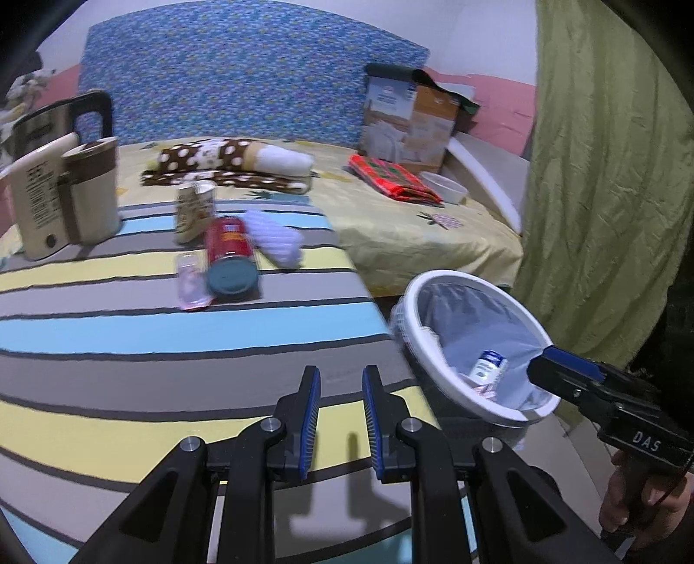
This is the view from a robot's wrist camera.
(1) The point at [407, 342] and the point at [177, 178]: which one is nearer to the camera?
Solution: the point at [407, 342]
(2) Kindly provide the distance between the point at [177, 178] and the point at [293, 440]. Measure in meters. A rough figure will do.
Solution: 0.77 m
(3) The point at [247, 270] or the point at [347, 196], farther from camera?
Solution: the point at [347, 196]
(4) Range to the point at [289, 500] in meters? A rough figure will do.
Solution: 0.12 m
